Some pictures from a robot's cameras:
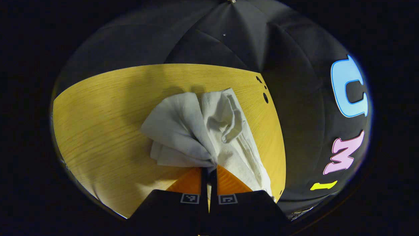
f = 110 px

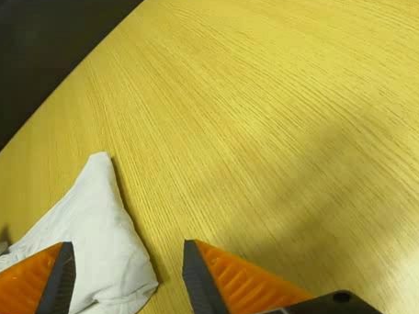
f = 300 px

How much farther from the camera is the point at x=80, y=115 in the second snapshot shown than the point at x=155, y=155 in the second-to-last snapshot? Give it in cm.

37.6 centimeters

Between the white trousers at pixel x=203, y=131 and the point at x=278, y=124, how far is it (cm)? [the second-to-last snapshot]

Around 48.4 centimeters

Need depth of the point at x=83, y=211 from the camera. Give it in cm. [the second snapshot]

Around 29.0 centimeters

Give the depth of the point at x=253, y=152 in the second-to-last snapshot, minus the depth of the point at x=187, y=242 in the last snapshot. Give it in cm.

7.4 centimeters

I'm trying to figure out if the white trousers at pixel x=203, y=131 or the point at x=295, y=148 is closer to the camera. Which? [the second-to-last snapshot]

The white trousers at pixel x=203, y=131

